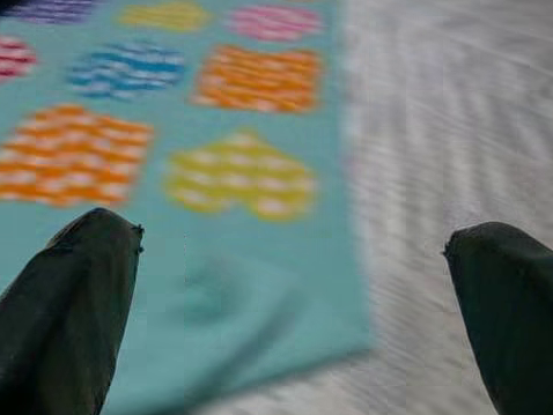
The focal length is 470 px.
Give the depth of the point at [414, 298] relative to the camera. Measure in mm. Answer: 311 mm.
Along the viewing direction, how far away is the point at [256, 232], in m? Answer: 0.342 m.
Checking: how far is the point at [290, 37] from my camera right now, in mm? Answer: 606 mm.
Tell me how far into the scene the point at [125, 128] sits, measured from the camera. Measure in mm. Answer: 435 mm.
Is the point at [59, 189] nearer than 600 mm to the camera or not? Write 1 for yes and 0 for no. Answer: 1
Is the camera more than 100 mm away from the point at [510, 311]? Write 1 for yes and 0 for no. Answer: 0
